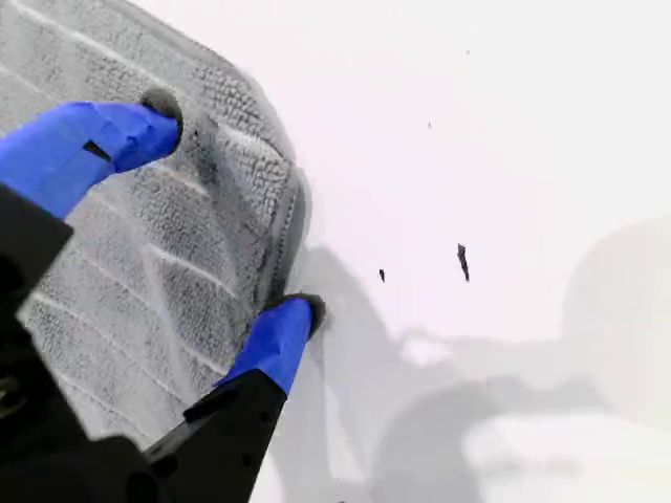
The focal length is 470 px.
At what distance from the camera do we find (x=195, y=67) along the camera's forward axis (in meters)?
0.134

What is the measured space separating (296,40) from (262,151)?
3.0 centimetres

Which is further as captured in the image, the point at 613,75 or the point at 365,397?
the point at 365,397

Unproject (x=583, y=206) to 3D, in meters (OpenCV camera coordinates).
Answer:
(0.050, -0.009, 0.098)

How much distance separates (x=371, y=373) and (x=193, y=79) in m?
0.100

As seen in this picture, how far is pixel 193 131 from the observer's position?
0.142m

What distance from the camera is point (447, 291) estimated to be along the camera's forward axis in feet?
0.392

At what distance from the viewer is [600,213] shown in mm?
97

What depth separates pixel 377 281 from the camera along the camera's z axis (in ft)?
0.422

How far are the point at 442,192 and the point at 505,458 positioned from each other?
0.237 ft

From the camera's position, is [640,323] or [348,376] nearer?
[640,323]

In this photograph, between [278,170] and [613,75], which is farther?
[278,170]

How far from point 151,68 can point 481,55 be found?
0.097 meters

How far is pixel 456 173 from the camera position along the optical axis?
0.109m

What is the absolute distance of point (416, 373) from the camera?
13.2 cm

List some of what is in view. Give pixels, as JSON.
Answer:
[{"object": "towel", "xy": [127, 263]}]

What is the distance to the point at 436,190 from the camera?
0.113m

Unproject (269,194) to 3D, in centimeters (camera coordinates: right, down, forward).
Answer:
(-2.0, -1.6, 13.5)
